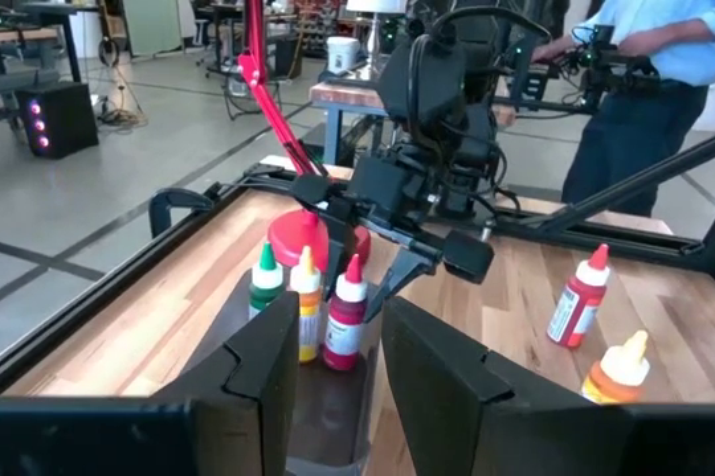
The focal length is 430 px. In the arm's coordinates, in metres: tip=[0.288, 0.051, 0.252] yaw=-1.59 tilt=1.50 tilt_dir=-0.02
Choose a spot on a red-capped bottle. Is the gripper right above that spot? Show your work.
Red-capped bottle: pixel (346, 317)
Going straight down, the gripper lands: below the picture
Gap right in the picture: about 0.030 m
Gap up in the picture: about 0.232 m
Picture right, in the arm's axes = (cos(yaw), sin(yaw)) = (cos(-1.59), sin(-1.59)) = (-0.019, -1.000)
Picture up, in the arm's axes = (-sin(yaw), cos(yaw)) = (1.000, -0.019)
Move = gap right * picture right + gap up * picture up = 0.030 * (-0.019, -1.000) + 0.232 * (1.000, -0.019) = (0.231, -0.034) m
New position = tip + move = (0.288, 0.051) + (0.231, -0.034) = (0.519, 0.017) m
Distance to move = sqrt(0.231^2 + (-0.034)^2) = 0.233 m
Lined up (within 0.02 m)? 0.233 >= 0.02, so no
